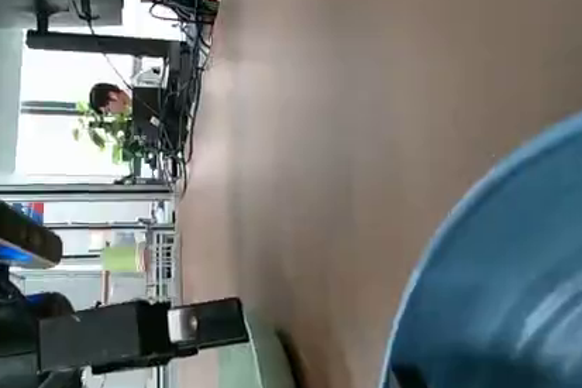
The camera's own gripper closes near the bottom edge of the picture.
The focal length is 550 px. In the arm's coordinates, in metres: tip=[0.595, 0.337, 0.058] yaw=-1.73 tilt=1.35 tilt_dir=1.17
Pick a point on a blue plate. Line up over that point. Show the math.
Blue plate: at (558, 320)
Going straight down, the gripper lands at: (441, 361)
Error right in the image ≈ 0.055 m
Error up in the image ≈ 0.018 m
Image right, in the arm's axes = (cos(yaw), sin(yaw)) = (cos(-1.73), sin(-1.73)) = (-0.159, -0.987)
Image up, in the arm's axes = (-sin(yaw), cos(yaw)) = (0.987, -0.159)
Move = error right × image right + error up × image up = 0.055 × (-0.159, -0.987) + 0.018 × (0.987, -0.159) = (0.009, -0.057) m
New position = tip + move = (0.595, 0.337) + (0.009, -0.057) = (0.604, 0.280) m
Length of the move = √(0.009² + (-0.057)²) = 0.058 m
Already lined up (within 0.02 m)? 0.058 ≥ 0.02, so no
